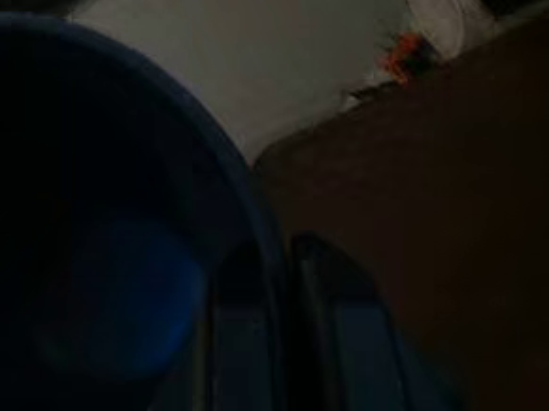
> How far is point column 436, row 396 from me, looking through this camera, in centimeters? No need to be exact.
It's about 7 cm away.
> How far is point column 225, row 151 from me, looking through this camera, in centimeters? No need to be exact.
It's about 9 cm away.
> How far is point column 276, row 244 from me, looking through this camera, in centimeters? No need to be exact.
It's about 9 cm away.
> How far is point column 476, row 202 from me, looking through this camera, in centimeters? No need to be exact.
It's about 44 cm away.
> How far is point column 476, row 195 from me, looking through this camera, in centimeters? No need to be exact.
It's about 45 cm away.
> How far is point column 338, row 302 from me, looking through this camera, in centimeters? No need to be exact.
It's about 8 cm away.
